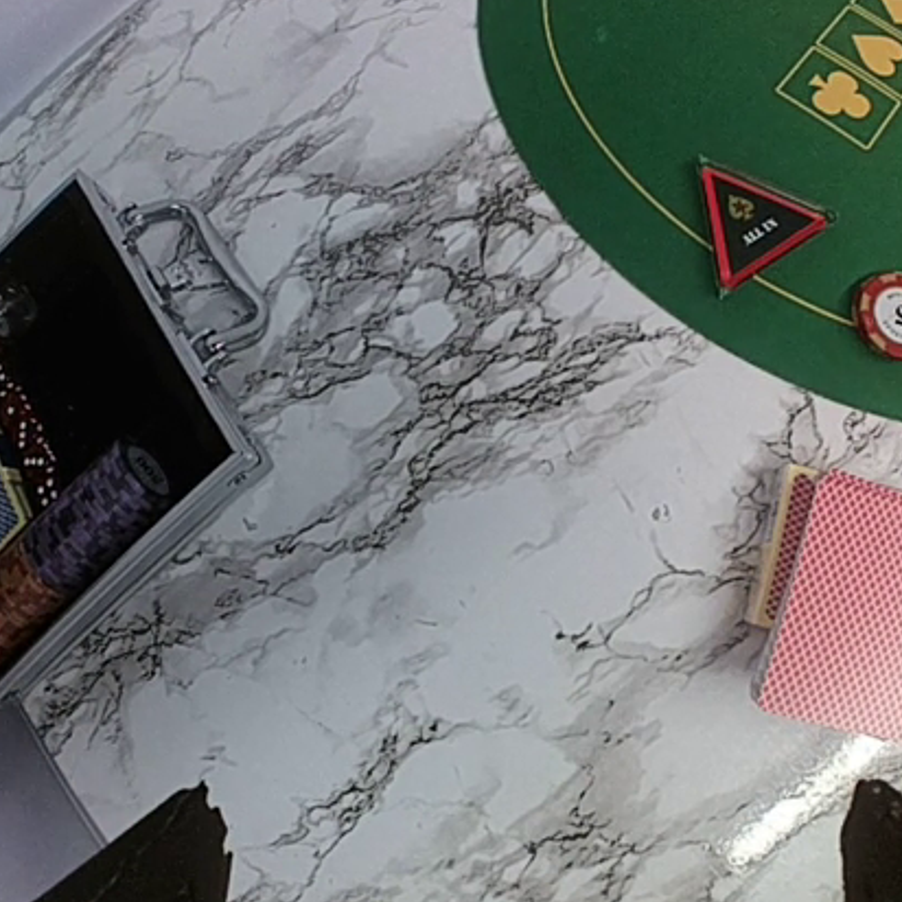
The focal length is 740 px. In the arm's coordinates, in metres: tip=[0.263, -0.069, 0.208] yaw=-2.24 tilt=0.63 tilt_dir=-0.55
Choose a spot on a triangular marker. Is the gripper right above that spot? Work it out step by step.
Triangular marker: pixel (760, 222)
Going straight down, the gripper lands at: (575, 679)
Offset right in the image: about 0.090 m
Offset up in the image: about 0.195 m
Image right, in the arm's axes = (cos(yaw), sin(yaw)) = (cos(-2.24), sin(-2.24)) = (-0.620, -0.784)
Image up, in the arm's axes = (-sin(yaw), cos(yaw)) = (0.784, -0.620)
Move = offset right * image right + offset up * image up = 0.090 * (-0.620, -0.784) + 0.195 * (0.784, -0.620) = (0.097, -0.191) m
New position = tip + move = (0.263, -0.069) + (0.097, -0.191) = (0.360, -0.260) m
Distance to move = sqrt(0.097^2 + (-0.191)^2) = 0.214 m
Lined up (within 0.02 m)? 0.214 >= 0.02, so no
